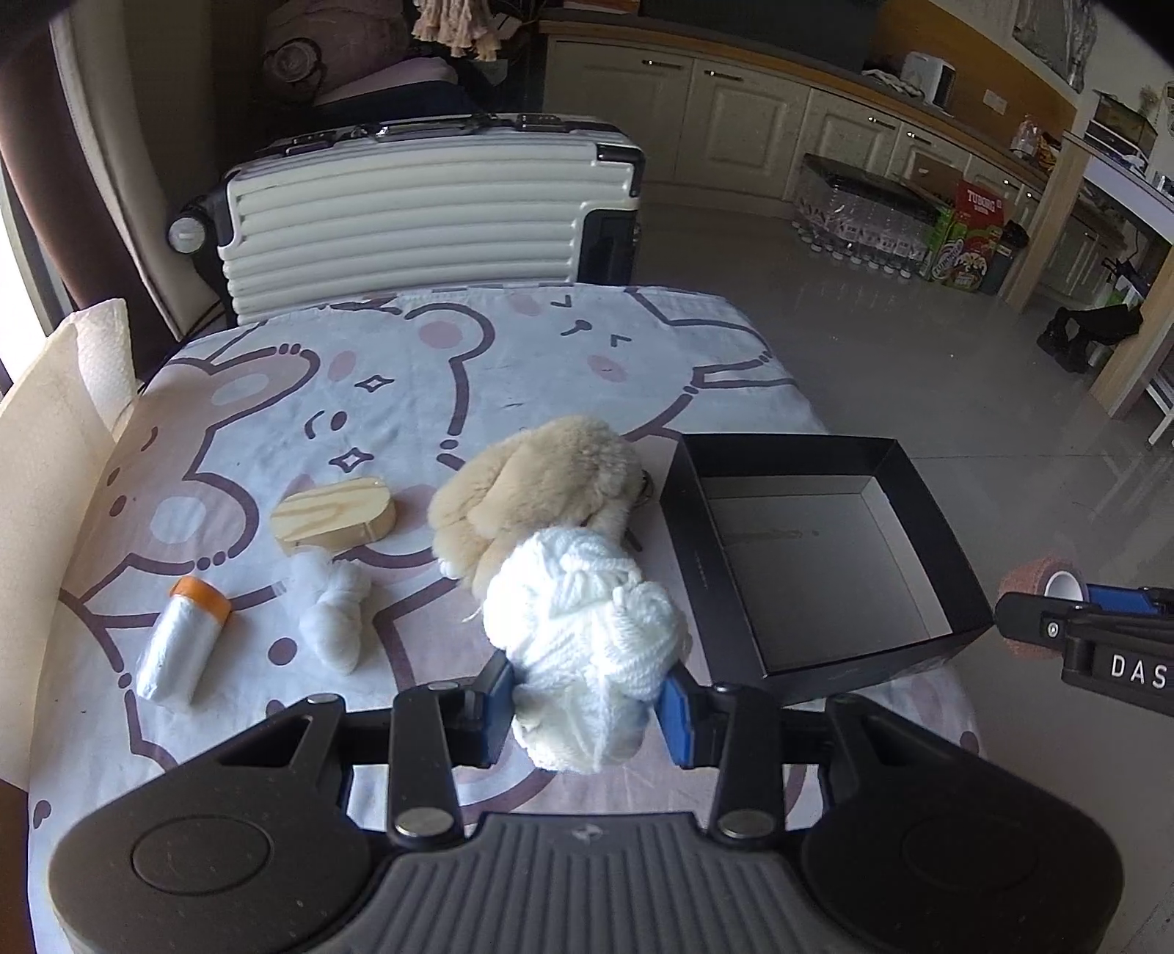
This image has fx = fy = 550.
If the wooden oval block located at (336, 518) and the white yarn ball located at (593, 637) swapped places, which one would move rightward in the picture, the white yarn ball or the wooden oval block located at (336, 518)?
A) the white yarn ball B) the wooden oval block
B
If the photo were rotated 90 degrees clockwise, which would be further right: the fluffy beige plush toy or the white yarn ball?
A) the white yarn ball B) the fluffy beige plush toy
B
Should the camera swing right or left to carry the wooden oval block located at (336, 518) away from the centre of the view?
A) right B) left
A
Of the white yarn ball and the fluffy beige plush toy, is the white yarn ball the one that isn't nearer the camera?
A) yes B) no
B
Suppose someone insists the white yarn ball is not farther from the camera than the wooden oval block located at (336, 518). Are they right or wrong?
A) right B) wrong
A
